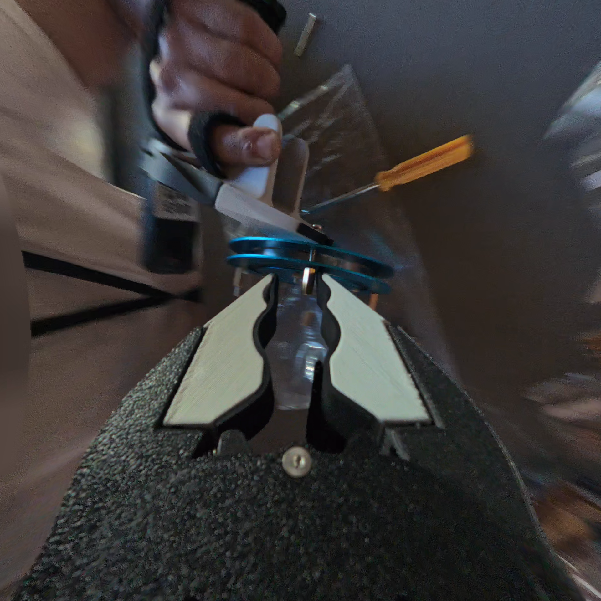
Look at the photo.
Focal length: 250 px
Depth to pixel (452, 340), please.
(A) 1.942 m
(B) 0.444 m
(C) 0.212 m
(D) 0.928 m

C

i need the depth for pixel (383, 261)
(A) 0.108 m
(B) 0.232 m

B

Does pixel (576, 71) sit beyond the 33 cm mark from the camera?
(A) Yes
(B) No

B

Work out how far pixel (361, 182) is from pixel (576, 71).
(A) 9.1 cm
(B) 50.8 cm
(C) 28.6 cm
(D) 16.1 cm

D

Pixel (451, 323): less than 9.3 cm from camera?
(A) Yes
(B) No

B

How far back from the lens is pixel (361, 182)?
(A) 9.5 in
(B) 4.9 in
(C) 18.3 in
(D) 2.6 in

A

